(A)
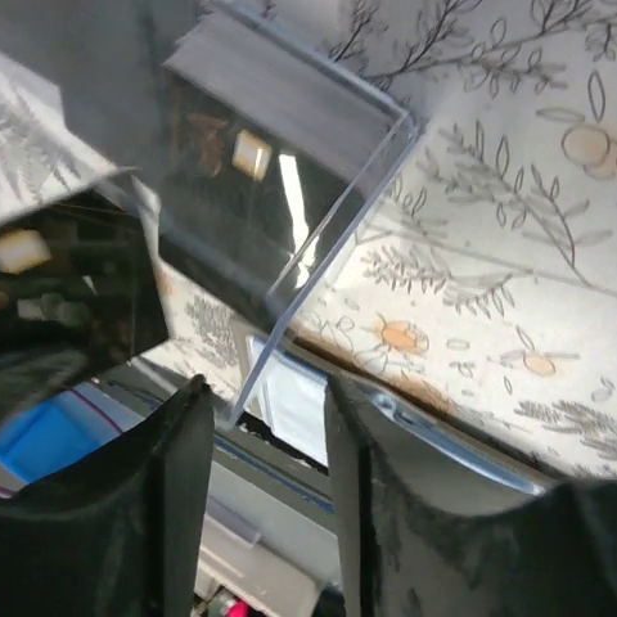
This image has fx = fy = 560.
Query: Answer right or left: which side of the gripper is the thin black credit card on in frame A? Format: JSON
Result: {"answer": "left"}
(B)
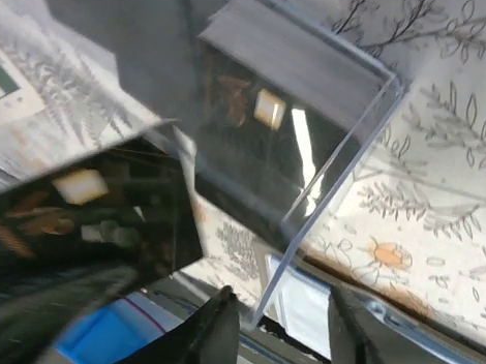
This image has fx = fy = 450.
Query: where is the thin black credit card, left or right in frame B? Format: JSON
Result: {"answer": "left"}
